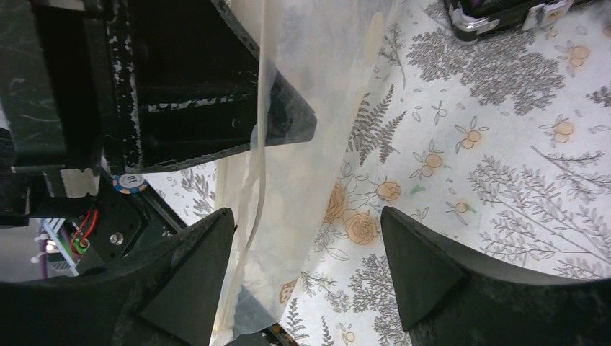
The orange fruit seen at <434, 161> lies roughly fifteen centimetres from the fingertips.
